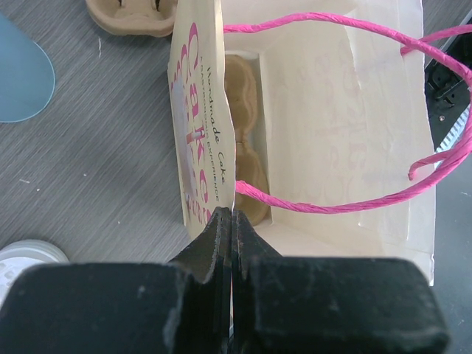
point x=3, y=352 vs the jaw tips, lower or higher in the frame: lower
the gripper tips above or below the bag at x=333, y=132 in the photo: below
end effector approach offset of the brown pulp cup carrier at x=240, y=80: 0.250 metres
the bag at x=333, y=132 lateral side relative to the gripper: right
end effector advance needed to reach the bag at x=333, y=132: 0.125 metres
